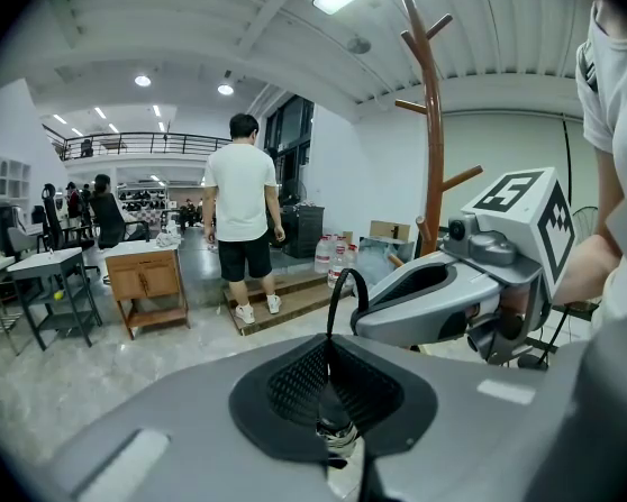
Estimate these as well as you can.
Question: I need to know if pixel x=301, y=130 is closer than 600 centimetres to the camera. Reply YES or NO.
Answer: YES

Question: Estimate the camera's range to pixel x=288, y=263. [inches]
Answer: Estimated at 96.6 inches.

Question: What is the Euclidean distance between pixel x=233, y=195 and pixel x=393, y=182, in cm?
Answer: roughly 194.9 centimetres

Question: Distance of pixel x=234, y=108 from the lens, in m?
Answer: It's roughly 4.764 metres from the lens.

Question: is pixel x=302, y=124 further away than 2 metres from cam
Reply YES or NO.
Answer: YES

